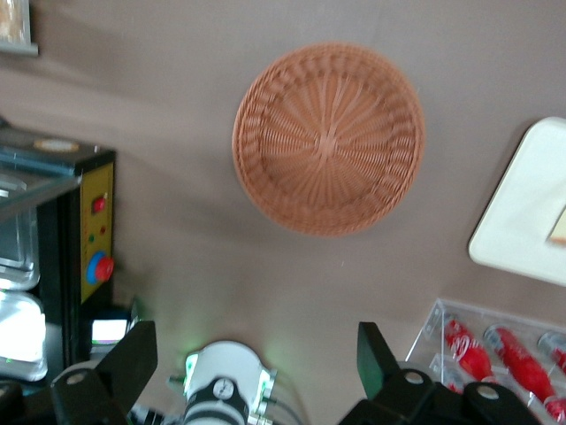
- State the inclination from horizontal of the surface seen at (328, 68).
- 52°
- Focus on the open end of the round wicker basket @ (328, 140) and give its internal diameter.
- 27.6 centimetres
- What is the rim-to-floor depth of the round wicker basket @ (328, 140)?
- 4.8 centimetres
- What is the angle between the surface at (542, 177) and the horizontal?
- 0°
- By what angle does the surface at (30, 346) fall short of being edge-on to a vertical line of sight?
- 86°
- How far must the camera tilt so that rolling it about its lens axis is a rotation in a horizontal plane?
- 21°
